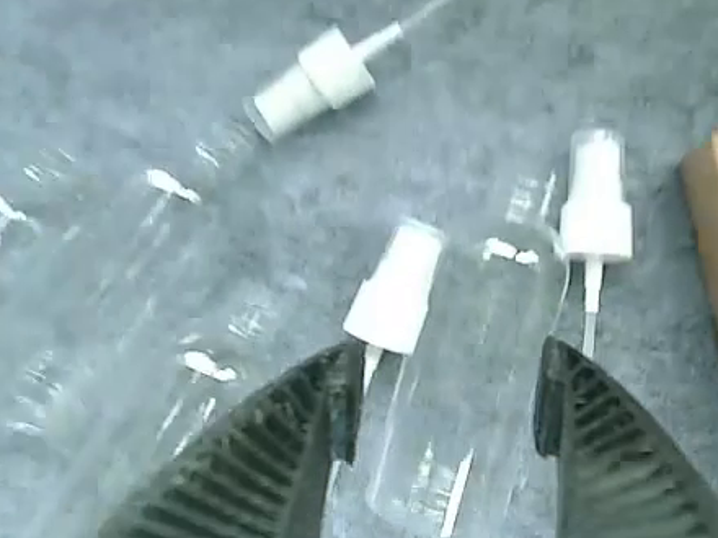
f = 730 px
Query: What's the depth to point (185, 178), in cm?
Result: about 26.6 cm
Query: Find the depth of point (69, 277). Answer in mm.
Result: about 269 mm
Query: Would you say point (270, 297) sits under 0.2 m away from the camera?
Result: no
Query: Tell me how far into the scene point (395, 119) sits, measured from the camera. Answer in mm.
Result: about 255 mm
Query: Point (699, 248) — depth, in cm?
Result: about 23.0 cm
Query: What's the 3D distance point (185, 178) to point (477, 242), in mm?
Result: about 105 mm
